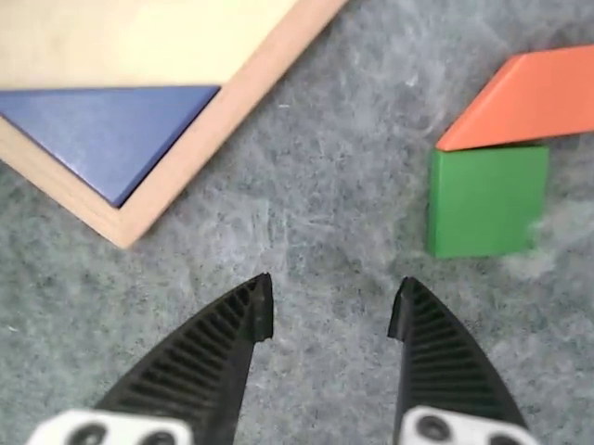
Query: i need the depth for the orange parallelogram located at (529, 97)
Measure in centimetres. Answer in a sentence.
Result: From where the picture was taken, the orange parallelogram located at (529, 97) is about 12.6 centimetres away.
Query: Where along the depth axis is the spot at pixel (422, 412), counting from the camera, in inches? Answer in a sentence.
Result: The spot at pixel (422, 412) sits 2.9 inches from the camera.
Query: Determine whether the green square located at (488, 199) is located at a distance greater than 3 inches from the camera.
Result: yes
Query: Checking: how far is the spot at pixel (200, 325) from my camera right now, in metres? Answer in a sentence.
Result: Seen from the camera, the spot at pixel (200, 325) lies at a depth of 0.101 metres.
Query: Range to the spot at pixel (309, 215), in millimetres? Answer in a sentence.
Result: In camera coordinates, the spot at pixel (309, 215) has a depth of 142 millimetres.
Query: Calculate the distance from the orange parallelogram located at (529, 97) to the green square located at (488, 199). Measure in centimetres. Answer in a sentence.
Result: Between the orange parallelogram located at (529, 97) and the green square located at (488, 199), the distance is 3.2 centimetres.
